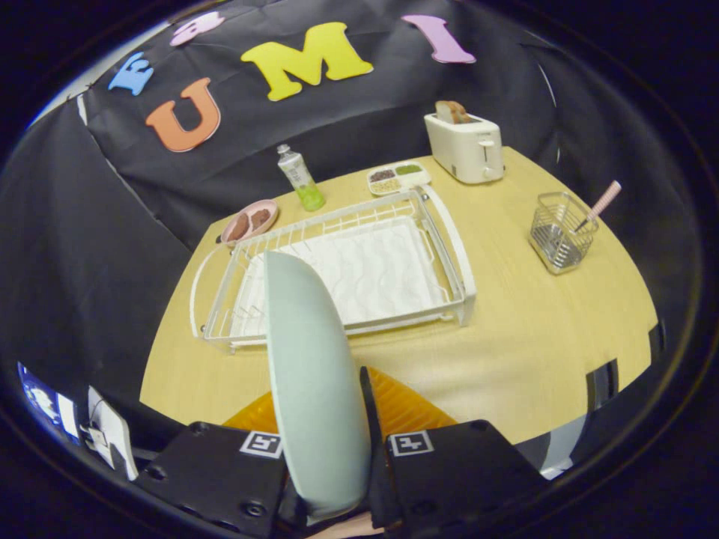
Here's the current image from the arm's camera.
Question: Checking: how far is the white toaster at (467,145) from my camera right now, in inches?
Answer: 16.2 inches

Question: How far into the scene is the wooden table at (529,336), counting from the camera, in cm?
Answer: 24.9 centimetres

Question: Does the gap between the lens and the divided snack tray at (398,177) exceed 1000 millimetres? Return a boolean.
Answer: False

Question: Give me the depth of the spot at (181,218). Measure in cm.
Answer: 77.4 centimetres

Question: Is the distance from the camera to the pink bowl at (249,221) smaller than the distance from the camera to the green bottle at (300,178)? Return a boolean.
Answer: False

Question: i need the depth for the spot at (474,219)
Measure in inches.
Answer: 17.0 inches

